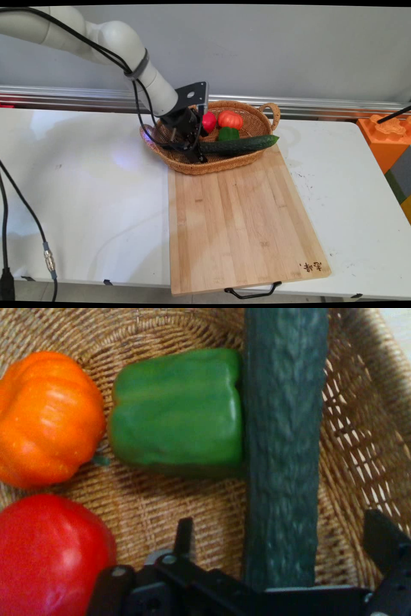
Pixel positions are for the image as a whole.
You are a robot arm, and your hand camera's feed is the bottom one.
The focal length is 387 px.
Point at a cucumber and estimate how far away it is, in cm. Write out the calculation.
Pixel: (283, 435)
Endpoints: (246, 447), (319, 450)
Span in the image = sqrt((319 - 246)**2 + (450 - 447)**2) = 73 px
Physical span ~ 3.3 cm
Distance = focal length * physical span / span in the image = 387 * 3.3 / 73 = 17.5 cm
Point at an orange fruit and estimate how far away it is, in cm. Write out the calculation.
Pixel: (45, 418)
Endpoints: (52, 351), (52, 484)
Span in the image = 484 - 351 = 133 px
Physical span ~ 7.6 cm
Distance = focal length * physical span / span in the image = 387 * 7.6 / 133 = 22.1 cm
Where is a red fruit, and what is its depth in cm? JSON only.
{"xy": [51, 558], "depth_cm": 18.7}
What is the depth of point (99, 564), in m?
0.195
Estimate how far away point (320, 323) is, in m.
0.170
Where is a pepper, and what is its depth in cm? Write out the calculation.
Pixel: (175, 411)
Endpoints: (173, 355), (175, 472)
Span in the image = sqrt((175 - 173)**2 + (472 - 355)**2) = 117 px
Physical span ~ 6.3 cm
Distance = focal length * physical span / span in the image = 387 * 6.3 / 117 = 20.8 cm
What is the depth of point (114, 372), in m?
0.263
